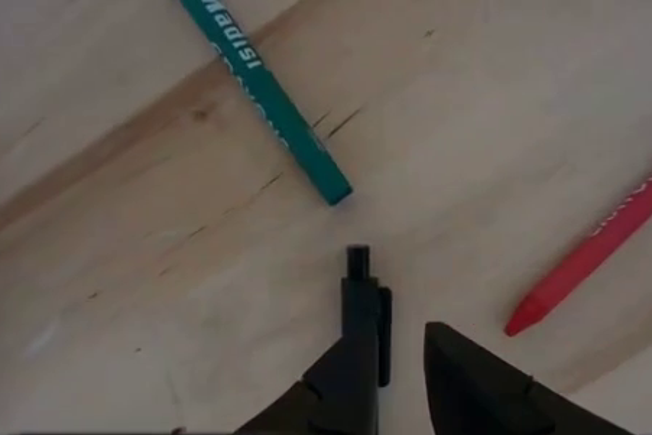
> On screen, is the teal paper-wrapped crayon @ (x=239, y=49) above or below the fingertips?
above
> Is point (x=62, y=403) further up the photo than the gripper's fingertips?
no
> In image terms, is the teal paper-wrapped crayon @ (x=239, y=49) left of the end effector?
yes
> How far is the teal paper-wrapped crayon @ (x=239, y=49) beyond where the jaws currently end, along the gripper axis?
about 0.031 m
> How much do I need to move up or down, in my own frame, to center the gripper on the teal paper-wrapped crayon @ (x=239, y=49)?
up: 0.066 m
